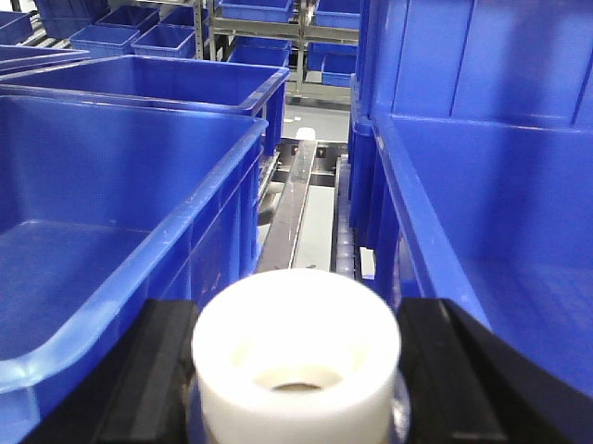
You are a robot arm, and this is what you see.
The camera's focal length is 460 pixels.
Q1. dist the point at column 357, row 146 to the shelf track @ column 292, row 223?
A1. Approx. 13.2 cm

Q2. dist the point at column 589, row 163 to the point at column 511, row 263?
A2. Approx. 13.7 cm

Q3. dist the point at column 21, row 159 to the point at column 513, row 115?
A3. Approx. 56.0 cm

